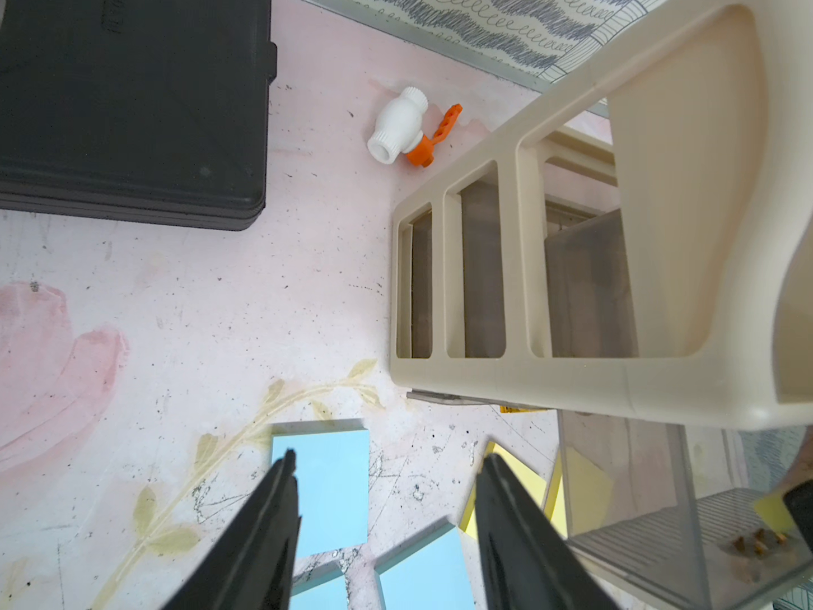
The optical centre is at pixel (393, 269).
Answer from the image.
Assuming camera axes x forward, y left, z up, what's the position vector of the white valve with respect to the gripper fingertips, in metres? [0.260, -0.008, 0.169]
